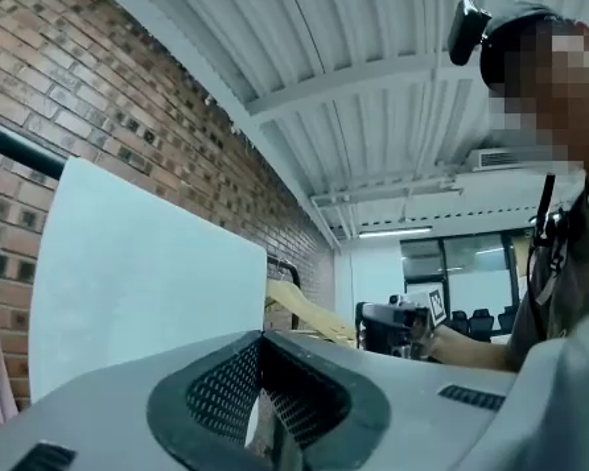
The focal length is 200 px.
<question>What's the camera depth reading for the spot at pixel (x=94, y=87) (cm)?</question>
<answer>Approx. 34.6 centimeters.</answer>
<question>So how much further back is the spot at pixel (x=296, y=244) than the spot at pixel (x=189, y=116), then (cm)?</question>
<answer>Approx. 125.5 centimeters.</answer>
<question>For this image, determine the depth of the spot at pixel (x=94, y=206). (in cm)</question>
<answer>Approx. 13.3 centimeters.</answer>
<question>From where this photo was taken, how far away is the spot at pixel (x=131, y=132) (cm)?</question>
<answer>Approx. 49.7 centimeters.</answer>
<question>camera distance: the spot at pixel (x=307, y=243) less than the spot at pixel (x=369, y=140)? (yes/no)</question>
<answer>No.</answer>
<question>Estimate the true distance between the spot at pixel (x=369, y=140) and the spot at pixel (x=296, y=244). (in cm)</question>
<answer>Approx. 130.1 centimeters.</answer>
